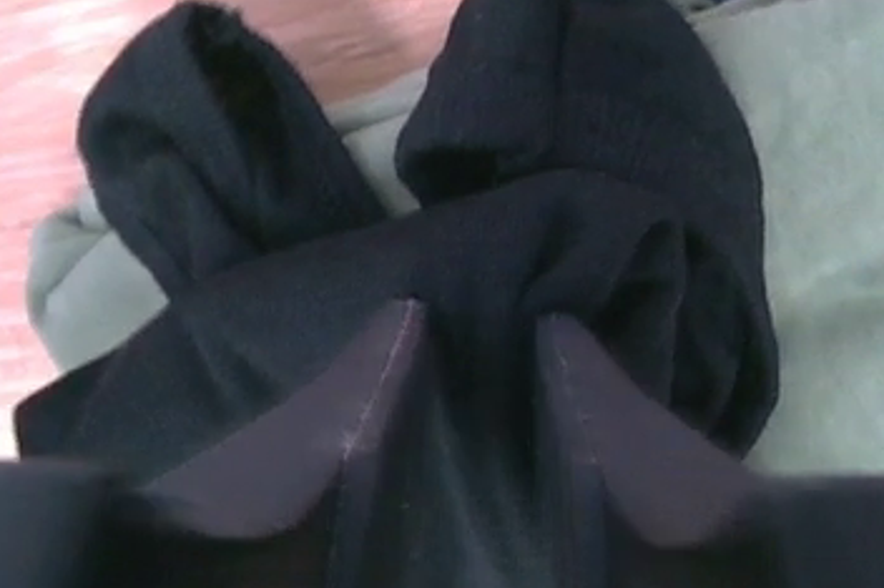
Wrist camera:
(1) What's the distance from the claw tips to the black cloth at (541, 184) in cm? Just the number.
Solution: 2.4
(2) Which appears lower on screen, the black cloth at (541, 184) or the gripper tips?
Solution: the gripper tips
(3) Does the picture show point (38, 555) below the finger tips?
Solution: yes
